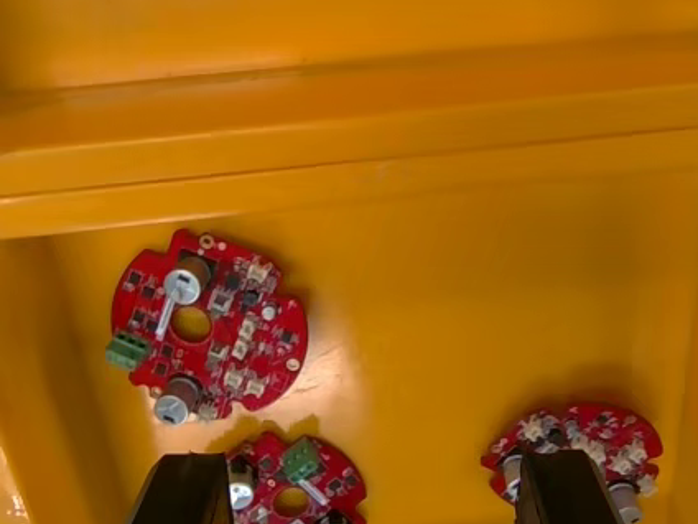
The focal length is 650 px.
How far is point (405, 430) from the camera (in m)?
0.335
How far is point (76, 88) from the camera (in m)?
0.262
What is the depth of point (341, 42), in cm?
26.3
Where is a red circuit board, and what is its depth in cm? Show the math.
Position in the image: (239, 353)
Edge pixels: (121, 282), (298, 370)
Size in the image = sqrt((298 - 121)^2 + (370 - 282)^2) = 198 px
Real size: about 8.9 cm
Depth = focal length * real size / size in the image = 650 * 8.9 / 198 = 29.2 cm
